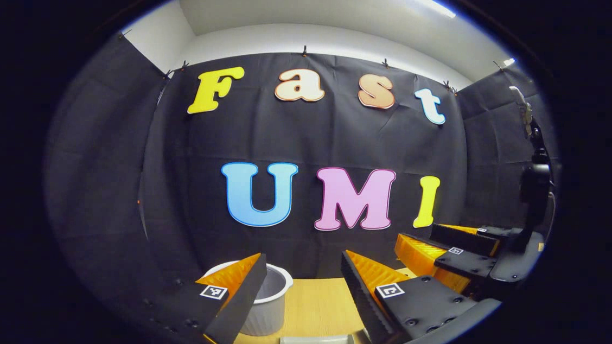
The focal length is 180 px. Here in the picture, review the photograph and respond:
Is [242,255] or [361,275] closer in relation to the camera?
[361,275]

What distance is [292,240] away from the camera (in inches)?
23.80

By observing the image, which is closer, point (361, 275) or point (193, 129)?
point (361, 275)

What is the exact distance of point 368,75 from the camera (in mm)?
652

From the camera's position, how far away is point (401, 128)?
630mm

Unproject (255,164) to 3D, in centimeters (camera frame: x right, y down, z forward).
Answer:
(-18.5, -3.2, 61.3)

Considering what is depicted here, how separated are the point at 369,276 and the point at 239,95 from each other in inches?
30.38

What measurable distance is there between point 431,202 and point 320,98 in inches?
26.95

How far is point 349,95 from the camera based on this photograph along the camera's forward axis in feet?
2.09

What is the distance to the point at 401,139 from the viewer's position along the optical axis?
2.059 feet

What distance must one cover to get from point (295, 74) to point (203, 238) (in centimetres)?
89.0

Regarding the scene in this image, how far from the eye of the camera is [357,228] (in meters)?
0.61

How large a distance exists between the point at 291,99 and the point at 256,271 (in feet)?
2.16

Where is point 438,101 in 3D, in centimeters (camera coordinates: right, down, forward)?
(65.1, -40.3, 60.0)

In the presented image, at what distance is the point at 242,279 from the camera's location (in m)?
0.09

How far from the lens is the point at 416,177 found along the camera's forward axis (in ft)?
2.04

